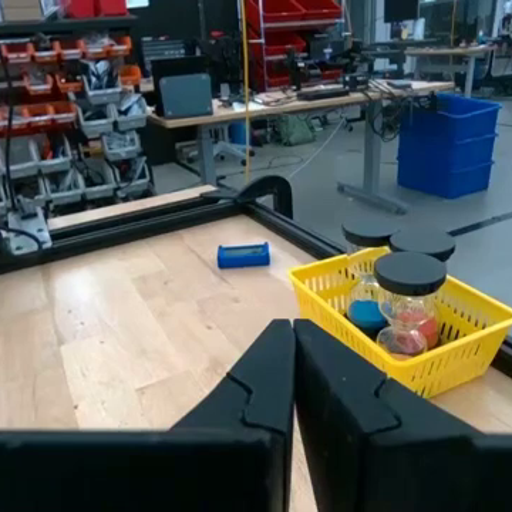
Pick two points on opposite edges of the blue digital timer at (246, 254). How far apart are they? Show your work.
Physical span ≈ 6.2 cm
Edges: (217, 257), (270, 253)
Span in pixels = √((270 - 217)² + (257 - 253)²) = 53 px
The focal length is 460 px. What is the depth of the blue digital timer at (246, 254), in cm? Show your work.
Distance from the camera = focal length · physical span / span in pixels = 460 · 6.2 / 53 = 53.8 cm
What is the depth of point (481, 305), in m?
0.346
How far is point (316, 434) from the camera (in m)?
0.081
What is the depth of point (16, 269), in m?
0.593
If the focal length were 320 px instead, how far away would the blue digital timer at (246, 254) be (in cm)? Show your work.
Distance from the camera = focal length · physical span / span in pixels = 320 · 6.2 / 53 = 37.4 cm
